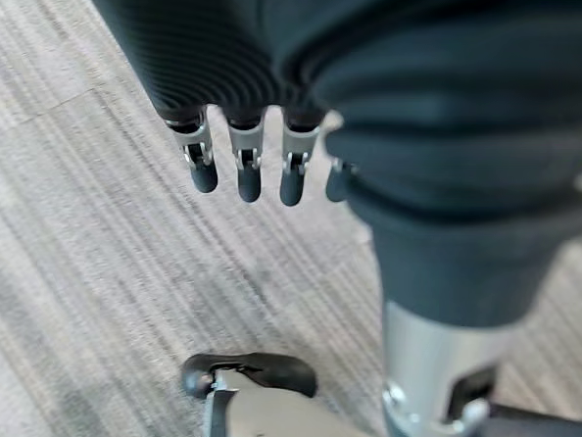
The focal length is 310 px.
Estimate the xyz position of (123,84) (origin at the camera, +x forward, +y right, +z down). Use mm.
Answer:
(589, -307, -244)

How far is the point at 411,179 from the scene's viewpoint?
4.8 cm

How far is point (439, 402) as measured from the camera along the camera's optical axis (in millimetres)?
111

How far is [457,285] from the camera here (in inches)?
2.34

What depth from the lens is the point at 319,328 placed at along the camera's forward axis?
0.509m

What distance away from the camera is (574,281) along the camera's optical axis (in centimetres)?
57.8

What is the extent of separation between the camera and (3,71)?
582 millimetres

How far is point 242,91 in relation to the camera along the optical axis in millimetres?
70

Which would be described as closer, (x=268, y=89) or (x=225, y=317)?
(x=268, y=89)

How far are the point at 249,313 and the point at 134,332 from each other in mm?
184

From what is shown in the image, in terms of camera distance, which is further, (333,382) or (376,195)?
(333,382)

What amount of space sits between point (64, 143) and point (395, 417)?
653 millimetres

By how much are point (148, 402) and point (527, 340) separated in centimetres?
66.1

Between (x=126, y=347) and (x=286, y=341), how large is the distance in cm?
25.5

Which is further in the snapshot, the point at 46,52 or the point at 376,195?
the point at 46,52

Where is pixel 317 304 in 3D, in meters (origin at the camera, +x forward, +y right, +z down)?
(0.517, 0.046, 0.148)

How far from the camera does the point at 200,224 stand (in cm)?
53.5

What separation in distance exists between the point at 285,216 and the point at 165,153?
24.1 cm

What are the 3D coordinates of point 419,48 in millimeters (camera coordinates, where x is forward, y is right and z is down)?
(40, 16, -21)

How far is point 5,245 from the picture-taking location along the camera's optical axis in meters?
0.507

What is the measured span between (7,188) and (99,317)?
27.6cm
